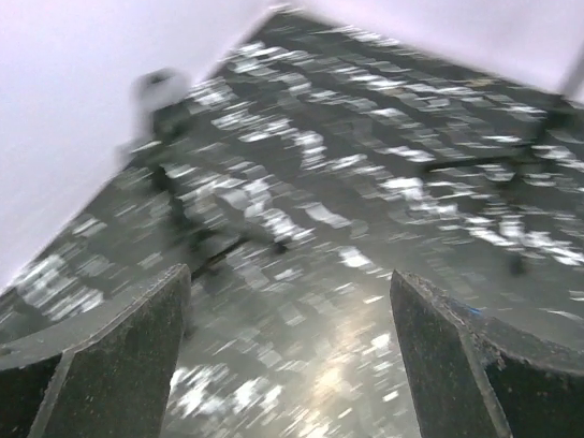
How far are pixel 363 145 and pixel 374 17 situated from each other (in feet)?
0.869

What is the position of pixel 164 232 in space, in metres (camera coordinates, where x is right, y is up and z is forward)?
(-0.160, -0.017, 0.530)

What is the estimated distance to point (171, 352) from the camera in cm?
12.9

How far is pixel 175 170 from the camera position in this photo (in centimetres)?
58.0

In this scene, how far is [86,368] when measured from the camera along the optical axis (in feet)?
0.253

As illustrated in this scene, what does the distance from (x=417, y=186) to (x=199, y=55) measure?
386 mm

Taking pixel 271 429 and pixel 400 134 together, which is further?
pixel 400 134

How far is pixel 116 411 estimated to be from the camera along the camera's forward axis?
9.0 centimetres

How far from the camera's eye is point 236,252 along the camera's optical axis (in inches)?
20.08

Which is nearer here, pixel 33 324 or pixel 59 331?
pixel 59 331

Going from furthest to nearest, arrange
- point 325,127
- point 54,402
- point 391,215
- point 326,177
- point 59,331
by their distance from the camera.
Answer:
point 325,127 → point 326,177 → point 391,215 → point 59,331 → point 54,402

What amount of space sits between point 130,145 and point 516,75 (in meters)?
0.588

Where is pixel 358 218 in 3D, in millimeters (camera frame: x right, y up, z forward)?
(82, 1, 526)

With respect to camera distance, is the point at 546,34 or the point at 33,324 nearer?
the point at 33,324

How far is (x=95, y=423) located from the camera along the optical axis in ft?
0.263

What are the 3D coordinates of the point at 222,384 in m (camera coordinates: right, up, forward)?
(-0.072, -0.172, 0.432)

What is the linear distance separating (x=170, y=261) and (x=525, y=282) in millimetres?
414

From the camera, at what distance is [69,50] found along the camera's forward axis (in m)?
0.463

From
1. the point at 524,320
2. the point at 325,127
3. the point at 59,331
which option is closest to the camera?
the point at 59,331

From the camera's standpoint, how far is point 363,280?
483 millimetres

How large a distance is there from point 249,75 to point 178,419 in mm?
501

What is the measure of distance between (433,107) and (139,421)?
60.7 centimetres

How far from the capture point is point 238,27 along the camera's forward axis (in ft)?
2.324
